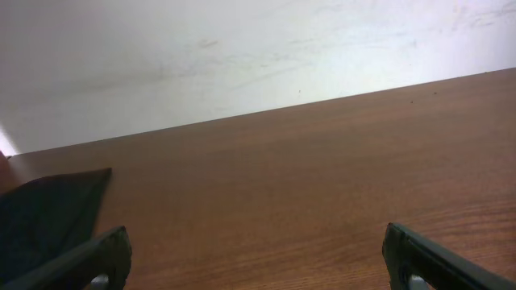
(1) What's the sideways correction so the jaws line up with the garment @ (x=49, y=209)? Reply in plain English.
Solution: Relative to the jaws, the side-to-side position of the garment @ (x=49, y=209) is 31.1 cm to the left.
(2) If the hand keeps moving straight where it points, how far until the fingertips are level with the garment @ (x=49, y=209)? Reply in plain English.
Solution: Projected onto the approach axis, the distance from the fingertips to the garment @ (x=49, y=209) comes to 23.3 cm.
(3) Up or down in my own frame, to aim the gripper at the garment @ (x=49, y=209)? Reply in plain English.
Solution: In the gripper's own frame, the vertical direction toward the garment @ (x=49, y=209) is down.
